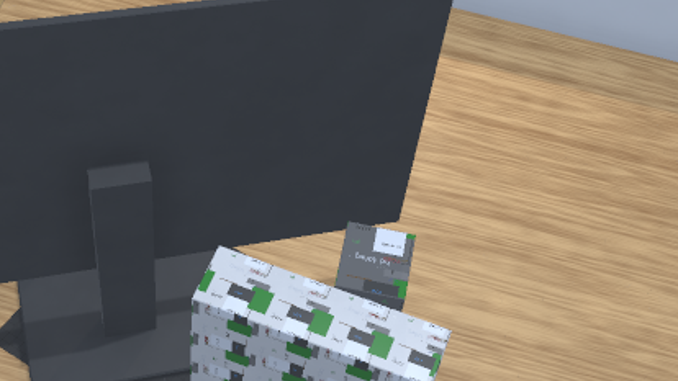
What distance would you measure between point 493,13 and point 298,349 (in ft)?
2.524

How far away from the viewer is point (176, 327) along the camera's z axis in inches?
54.42

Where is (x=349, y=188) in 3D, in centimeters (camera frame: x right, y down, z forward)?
(1.1, -0.2, 130.1)

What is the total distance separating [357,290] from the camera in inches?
47.64

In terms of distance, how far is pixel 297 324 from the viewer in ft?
3.533

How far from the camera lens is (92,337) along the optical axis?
1.365m

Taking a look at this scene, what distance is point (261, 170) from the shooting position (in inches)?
48.71

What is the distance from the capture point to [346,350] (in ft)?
3.501

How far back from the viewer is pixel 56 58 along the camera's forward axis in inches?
40.94

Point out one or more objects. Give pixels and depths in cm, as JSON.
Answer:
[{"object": "box", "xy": [308, 380], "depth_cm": 112.0}, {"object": "monitor", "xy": [90, 156], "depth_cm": 115.4}]

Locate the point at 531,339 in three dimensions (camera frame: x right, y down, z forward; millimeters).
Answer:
(215, 167, 1431)

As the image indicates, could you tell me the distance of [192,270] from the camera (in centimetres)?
142.7

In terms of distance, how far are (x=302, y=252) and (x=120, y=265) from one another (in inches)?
10.59
